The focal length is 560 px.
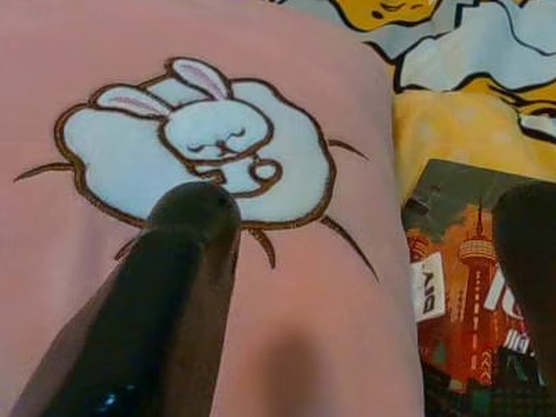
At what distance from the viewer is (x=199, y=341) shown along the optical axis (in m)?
0.077

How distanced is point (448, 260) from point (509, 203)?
0.175 metres

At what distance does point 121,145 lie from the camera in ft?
0.584

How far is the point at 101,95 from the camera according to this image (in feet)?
0.617

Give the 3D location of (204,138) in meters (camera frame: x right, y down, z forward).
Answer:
(-0.024, -0.023, 0.183)

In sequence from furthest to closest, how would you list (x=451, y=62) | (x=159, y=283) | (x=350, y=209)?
(x=451, y=62)
(x=350, y=209)
(x=159, y=283)

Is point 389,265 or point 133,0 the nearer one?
point 389,265

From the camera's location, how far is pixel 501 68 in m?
0.410

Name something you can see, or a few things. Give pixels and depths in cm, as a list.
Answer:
- book (476, 308): 24.7 cm

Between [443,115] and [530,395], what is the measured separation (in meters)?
0.173

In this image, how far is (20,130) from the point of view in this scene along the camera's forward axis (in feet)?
0.585

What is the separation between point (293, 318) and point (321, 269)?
0.054 feet

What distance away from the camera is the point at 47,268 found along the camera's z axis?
16.0cm

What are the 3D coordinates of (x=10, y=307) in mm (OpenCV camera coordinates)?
(-70, 26, 158)

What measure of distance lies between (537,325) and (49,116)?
15.5 cm

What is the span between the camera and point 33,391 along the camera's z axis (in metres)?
0.064

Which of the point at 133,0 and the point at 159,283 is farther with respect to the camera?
the point at 133,0

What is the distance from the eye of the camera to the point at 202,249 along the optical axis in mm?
79
